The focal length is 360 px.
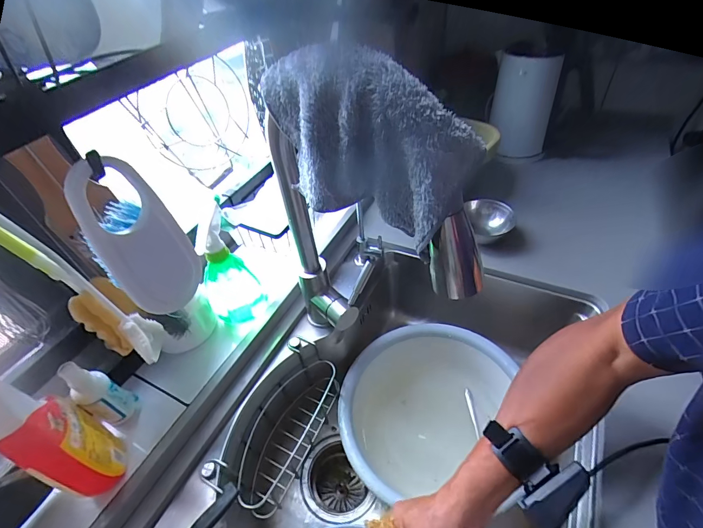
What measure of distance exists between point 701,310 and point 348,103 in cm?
30.6

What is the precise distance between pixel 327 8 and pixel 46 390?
0.49 meters

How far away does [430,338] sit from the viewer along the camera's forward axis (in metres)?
0.69

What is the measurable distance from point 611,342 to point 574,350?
3.4 cm

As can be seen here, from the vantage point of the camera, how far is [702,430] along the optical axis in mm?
267

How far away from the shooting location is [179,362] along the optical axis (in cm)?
56.0

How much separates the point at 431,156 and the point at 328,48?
120 millimetres

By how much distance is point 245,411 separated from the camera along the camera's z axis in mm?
553

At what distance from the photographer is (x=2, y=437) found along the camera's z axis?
0.32 m

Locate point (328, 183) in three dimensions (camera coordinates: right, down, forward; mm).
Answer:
(-22, -77, 343)

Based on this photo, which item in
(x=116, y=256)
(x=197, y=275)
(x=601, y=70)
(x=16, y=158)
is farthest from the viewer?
(x=601, y=70)

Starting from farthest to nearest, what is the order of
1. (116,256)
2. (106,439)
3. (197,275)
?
(106,439) → (197,275) → (116,256)

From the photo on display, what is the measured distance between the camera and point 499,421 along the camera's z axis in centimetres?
39.8

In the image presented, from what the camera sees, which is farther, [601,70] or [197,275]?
[601,70]

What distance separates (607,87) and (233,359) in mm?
1000

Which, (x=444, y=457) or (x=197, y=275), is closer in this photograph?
(x=197, y=275)

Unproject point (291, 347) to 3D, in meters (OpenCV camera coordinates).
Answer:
(-0.098, 0.136, 0.589)

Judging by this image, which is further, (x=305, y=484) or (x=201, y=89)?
(x=305, y=484)

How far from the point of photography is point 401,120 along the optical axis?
0.27m

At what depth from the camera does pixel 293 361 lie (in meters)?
0.59

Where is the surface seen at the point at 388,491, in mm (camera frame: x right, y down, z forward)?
(52, 324, 511)

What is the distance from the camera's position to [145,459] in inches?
17.84

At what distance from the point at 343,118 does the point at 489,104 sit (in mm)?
745
